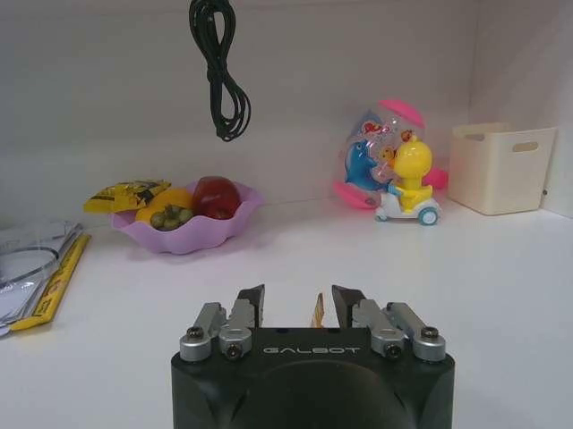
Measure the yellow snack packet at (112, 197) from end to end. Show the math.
True size ≈ 10.0 cm
Endpoints: (87, 201), (161, 191)
Size in pixels = sqrt((161 - 87)^2 + (201 - 191)^2) = 75 px
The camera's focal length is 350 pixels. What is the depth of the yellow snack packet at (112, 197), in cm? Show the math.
Depth = focal length * true size / size in pixels = 350 * 10.0 / 75 = 46.7 cm
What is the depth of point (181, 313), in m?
0.342
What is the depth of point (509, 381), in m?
0.234
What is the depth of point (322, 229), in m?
0.509
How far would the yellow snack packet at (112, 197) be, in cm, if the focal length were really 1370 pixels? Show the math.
Depth = focal length * true size / size in pixels = 1370 * 10.0 / 75 = 182.7 cm
